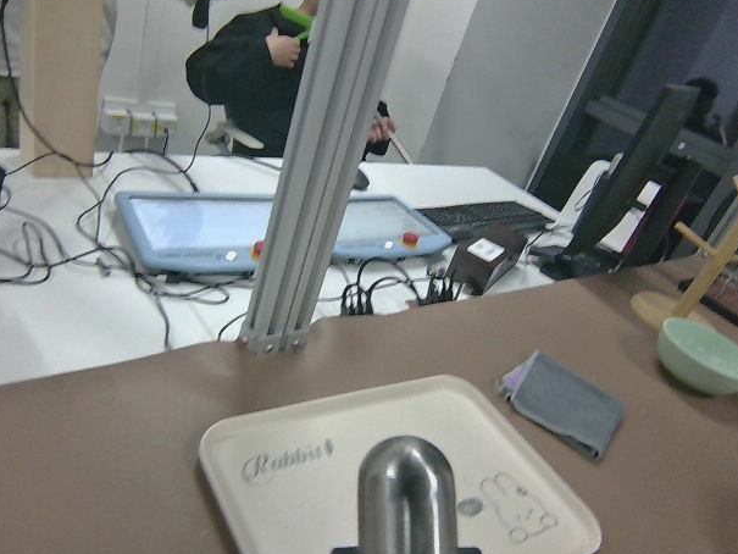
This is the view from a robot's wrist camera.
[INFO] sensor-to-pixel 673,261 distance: 49.5 inches
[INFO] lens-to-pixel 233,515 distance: 16.1 inches
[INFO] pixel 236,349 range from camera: 22.3 inches
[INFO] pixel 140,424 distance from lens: 18.1 inches
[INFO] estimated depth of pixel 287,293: 21.4 inches
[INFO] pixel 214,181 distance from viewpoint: 44.6 inches
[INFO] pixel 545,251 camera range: 50.7 inches
